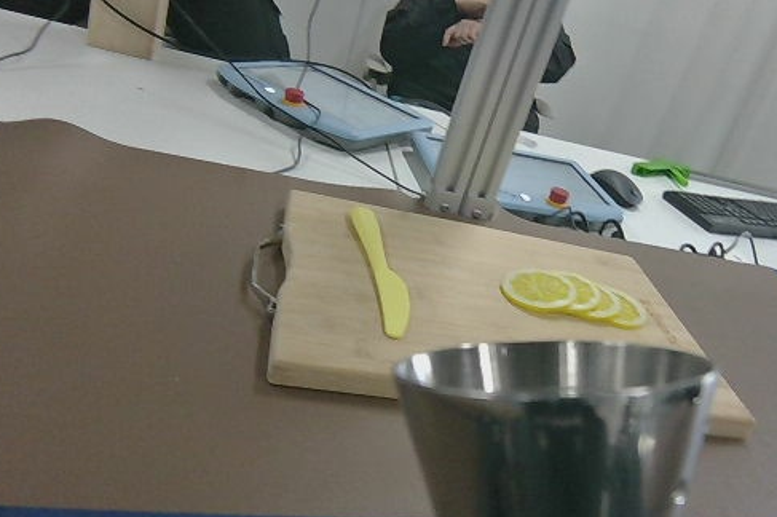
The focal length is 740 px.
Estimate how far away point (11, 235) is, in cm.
47.1
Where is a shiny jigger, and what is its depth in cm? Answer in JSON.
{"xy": [559, 447], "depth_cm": 11.0}
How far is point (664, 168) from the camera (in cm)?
148.0
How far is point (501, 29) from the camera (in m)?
0.632
